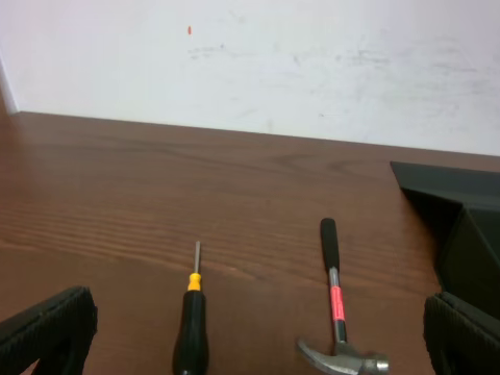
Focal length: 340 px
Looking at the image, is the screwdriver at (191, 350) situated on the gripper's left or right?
Left

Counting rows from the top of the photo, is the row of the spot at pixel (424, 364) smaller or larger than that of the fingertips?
Larger

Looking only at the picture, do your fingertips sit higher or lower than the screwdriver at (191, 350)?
Higher

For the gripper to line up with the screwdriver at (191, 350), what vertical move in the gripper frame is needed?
Down by 13.8 cm

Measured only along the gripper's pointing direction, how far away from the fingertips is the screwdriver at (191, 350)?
Approx. 9.5 cm

